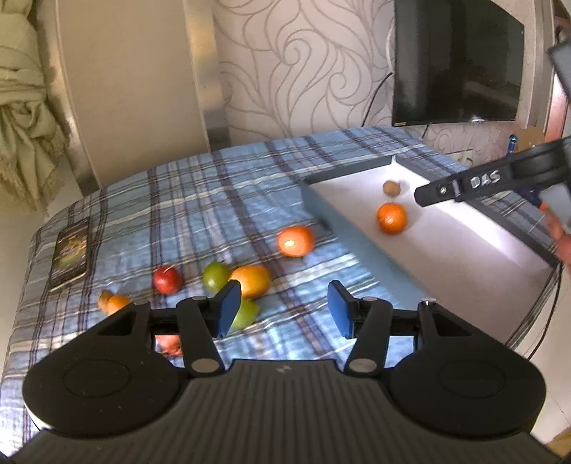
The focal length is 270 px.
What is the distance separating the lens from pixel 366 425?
40 millimetres

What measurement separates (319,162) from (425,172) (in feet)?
0.649

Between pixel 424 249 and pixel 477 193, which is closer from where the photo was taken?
pixel 477 193

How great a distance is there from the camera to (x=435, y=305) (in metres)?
0.087

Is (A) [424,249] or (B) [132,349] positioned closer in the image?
(B) [132,349]

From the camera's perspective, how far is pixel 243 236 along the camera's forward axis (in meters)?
0.325

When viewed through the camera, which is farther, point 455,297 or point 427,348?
point 455,297

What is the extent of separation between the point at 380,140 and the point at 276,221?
0.346 m

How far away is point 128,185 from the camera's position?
433 mm

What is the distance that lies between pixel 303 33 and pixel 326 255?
0.563 meters

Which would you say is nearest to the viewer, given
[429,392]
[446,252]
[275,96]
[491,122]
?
[429,392]

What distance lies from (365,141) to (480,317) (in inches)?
17.36

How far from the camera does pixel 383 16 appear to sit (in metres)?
0.555

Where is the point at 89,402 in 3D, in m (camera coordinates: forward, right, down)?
(0.038, -0.045, 0.041)

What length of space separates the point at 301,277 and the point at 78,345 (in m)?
0.227

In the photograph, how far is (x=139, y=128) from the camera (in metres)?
0.493

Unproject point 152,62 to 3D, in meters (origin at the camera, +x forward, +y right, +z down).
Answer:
(0.426, -0.274, -0.332)

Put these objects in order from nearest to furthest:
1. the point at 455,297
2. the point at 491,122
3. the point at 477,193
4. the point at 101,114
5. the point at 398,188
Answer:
the point at 477,193, the point at 455,297, the point at 398,188, the point at 101,114, the point at 491,122

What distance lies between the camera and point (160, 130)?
0.514 metres

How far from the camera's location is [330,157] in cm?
49.3

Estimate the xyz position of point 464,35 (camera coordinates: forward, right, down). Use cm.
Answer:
(55.9, 59.4, -62.4)

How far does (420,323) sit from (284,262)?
0.213m

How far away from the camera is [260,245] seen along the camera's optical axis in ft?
1.018
